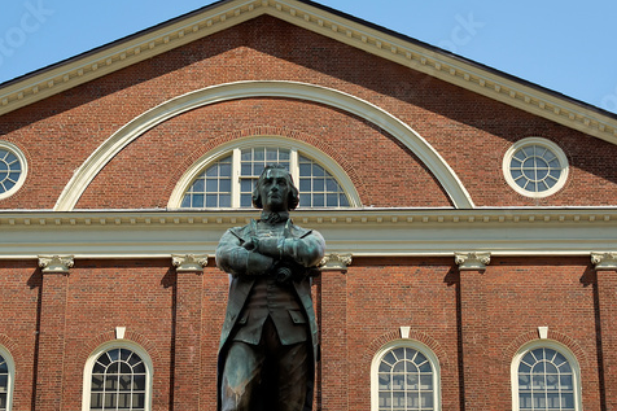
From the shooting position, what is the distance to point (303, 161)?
3448 cm

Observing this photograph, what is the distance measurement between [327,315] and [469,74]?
6.13 meters

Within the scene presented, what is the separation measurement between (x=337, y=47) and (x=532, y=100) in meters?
4.46

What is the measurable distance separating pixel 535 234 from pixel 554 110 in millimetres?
2759

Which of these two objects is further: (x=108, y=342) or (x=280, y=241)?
(x=108, y=342)

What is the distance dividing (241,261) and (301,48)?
22878mm

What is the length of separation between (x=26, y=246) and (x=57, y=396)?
3.34 m

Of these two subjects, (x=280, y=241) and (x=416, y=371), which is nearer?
(x=280, y=241)

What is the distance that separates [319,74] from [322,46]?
0.70m

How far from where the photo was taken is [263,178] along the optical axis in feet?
43.0

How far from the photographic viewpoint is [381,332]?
33.0 meters

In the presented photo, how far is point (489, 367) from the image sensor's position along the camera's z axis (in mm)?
32642

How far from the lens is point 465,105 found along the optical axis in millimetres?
34551

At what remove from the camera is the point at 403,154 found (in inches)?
1347

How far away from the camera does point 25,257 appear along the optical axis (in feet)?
110

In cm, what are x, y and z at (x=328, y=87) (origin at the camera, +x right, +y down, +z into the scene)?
(45, -261, 3485)

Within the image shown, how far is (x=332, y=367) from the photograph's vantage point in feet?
107

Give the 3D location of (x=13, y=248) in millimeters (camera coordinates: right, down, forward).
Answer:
(-6284, 914, 33573)

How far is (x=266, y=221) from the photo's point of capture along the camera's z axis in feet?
42.9

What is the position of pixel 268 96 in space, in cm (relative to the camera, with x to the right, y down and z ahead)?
(-87, -241, 3485)

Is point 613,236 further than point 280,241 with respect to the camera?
Yes
